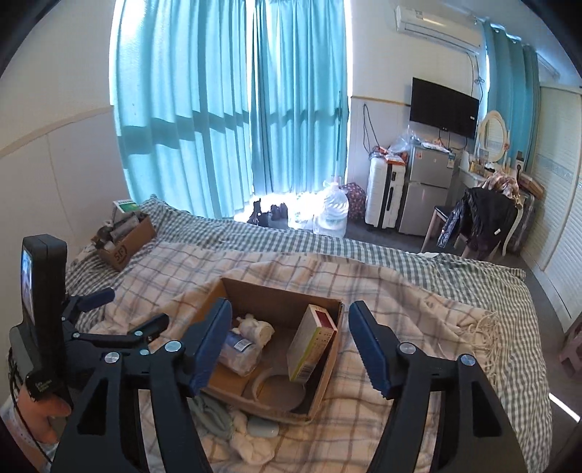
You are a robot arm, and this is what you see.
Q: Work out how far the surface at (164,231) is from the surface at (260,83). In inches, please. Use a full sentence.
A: The Euclidean distance from the surface at (164,231) to the surface at (260,83) measures 74.2 in.
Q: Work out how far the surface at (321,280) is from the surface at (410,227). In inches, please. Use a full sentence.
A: Taking depth into account, the surface at (321,280) and the surface at (410,227) are 66.2 in apart.
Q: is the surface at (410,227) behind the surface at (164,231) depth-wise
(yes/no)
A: Yes.
